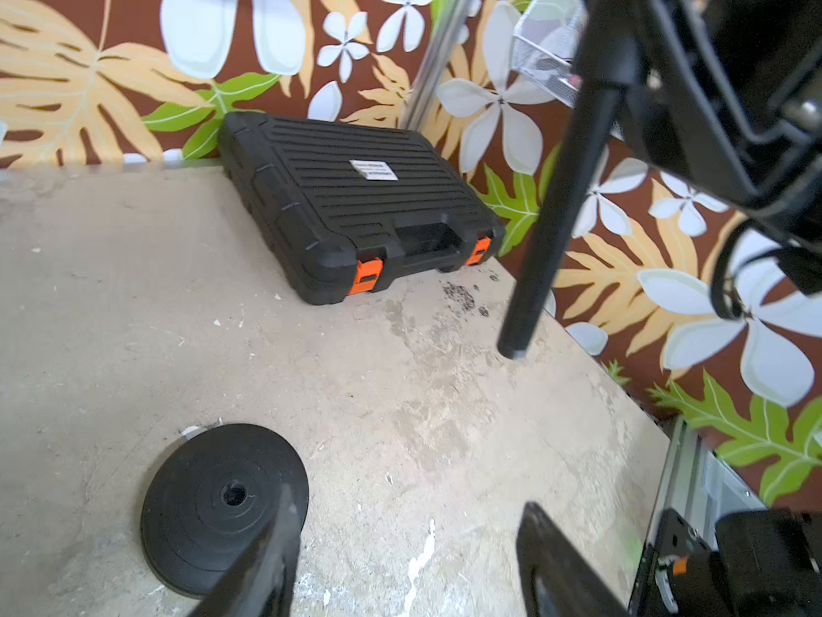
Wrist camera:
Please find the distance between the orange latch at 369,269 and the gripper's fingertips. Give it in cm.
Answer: 35 centimeters
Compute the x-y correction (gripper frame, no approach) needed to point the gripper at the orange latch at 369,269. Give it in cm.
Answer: left by 5 centimeters / down by 5 centimeters
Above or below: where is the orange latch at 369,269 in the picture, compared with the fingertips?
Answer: above
